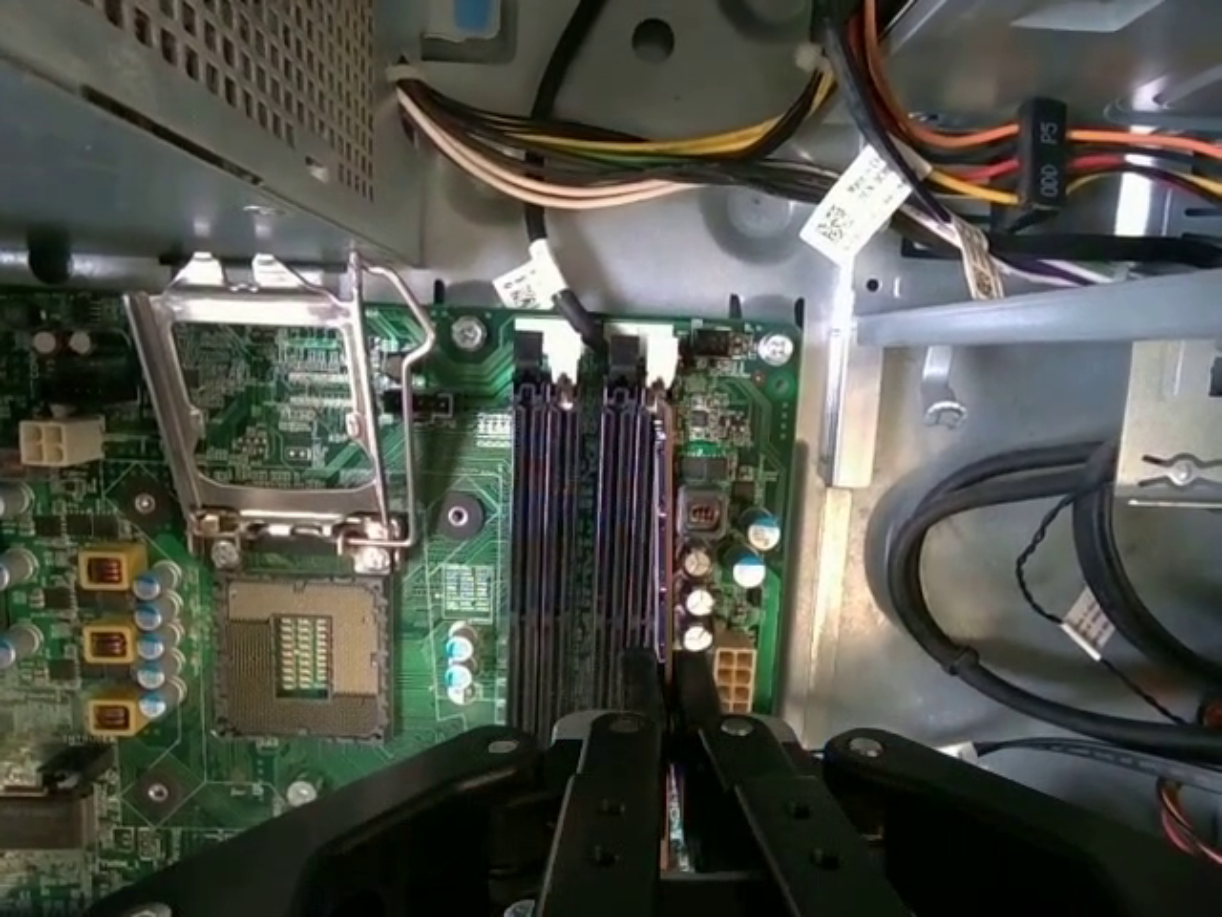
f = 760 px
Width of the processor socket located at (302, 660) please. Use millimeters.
About 41 millimeters.
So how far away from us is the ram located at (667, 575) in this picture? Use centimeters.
Estimated at 17.6 centimeters.
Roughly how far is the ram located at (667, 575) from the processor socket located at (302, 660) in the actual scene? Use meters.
It comes to 0.093 meters.
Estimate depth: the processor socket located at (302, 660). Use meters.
Roughly 0.186 meters.
